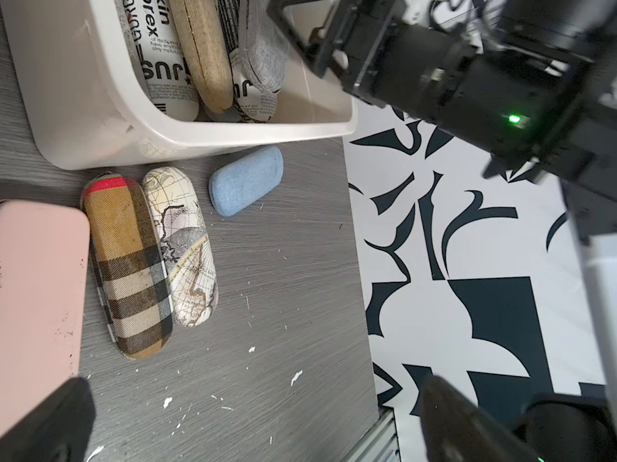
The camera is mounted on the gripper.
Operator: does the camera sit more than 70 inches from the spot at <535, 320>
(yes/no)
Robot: No
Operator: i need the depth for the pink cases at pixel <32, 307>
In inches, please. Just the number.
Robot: 8.4
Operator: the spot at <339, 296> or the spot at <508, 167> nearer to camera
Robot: spot at <508, 167>
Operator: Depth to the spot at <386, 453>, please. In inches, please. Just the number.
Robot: 30.3
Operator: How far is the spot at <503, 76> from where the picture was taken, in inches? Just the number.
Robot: 9.3
